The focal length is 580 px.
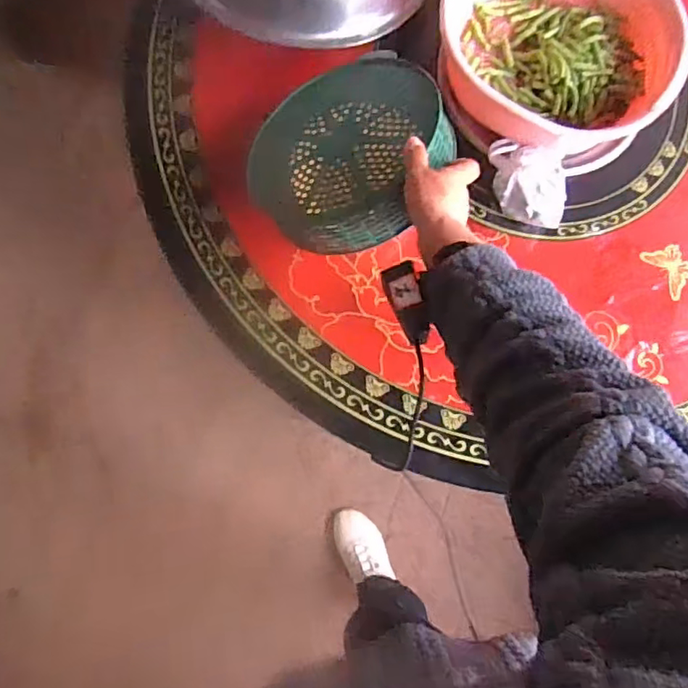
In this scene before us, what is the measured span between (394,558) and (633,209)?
0.866 metres

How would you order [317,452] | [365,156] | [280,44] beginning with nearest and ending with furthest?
[365,156], [280,44], [317,452]

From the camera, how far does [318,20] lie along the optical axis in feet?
2.286

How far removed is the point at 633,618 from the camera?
0.194 meters

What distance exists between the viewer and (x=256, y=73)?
719mm

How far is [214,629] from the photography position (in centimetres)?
118.0

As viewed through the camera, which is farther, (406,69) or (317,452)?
(317,452)

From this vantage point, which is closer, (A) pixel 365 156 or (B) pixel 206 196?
(A) pixel 365 156

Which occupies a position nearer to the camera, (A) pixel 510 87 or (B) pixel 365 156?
(B) pixel 365 156

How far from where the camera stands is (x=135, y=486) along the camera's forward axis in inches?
50.03

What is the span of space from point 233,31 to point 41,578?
3.719 ft

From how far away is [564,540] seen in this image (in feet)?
0.858

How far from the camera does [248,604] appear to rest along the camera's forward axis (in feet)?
3.979

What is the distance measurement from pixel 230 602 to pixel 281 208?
0.855m

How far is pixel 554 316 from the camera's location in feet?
1.291

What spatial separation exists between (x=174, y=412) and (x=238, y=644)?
0.491 m

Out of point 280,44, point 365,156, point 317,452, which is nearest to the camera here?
point 365,156

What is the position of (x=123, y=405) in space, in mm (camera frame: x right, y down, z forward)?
(-480, 133, 1303)

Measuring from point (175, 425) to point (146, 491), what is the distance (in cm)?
14.8

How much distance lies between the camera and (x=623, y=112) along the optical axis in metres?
0.744

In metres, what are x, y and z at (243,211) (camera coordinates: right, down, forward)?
(-0.127, -0.172, 0.746)

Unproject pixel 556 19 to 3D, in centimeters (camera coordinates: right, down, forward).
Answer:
(29.3, -44.6, 76.5)

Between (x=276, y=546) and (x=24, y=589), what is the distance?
52.3 cm
